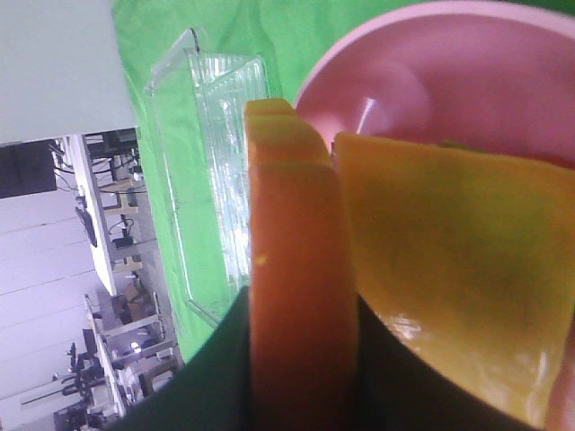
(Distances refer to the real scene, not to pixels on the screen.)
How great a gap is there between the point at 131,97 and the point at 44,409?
18.073 feet

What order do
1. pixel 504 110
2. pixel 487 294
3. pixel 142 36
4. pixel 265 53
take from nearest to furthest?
pixel 487 294, pixel 504 110, pixel 265 53, pixel 142 36

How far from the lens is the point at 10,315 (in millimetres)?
5008

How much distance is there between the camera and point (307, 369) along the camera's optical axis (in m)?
0.074

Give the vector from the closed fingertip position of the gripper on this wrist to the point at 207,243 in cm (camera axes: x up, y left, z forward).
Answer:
(-0.7, 7.0, 27.3)

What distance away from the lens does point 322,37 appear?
240 millimetres

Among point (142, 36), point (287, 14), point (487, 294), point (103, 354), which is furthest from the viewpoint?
point (103, 354)

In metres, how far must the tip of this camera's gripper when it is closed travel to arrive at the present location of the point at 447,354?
0.047

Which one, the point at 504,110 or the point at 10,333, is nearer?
the point at 504,110

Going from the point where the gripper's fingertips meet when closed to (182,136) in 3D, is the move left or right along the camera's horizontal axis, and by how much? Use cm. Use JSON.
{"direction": "left", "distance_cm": 8.8}

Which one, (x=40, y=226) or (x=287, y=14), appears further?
(x=40, y=226)

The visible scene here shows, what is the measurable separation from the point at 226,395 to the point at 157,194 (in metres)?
0.621

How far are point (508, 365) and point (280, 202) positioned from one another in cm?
8.5

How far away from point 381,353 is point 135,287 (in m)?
6.587

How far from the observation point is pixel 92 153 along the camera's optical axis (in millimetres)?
3153

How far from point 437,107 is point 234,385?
13.4 cm

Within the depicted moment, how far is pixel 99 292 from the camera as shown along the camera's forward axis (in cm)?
559.1

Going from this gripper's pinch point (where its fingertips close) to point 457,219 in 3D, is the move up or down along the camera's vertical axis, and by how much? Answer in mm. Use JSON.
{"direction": "up", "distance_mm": 25}

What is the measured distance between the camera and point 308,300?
7.6cm

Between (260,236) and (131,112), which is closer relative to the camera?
(260,236)

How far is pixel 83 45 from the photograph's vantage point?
2.197 ft

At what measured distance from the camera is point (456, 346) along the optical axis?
0.127 m

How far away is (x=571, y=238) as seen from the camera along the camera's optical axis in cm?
11.8

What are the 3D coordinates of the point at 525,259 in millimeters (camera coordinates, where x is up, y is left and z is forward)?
(-16, -64, 123)

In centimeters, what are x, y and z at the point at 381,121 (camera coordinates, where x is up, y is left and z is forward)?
(3.4, -4.1, 19.8)

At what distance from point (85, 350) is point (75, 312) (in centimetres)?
49.3

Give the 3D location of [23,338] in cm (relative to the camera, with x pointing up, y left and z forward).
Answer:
(-155.7, 296.1, 509.9)
